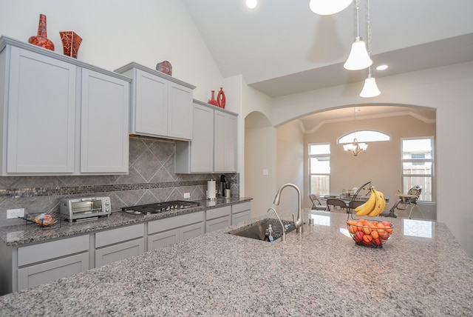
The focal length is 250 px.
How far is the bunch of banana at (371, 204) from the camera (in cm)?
183.0
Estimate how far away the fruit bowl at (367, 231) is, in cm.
145.1
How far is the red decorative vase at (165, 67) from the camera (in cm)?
313.3
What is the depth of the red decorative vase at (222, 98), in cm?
418.4
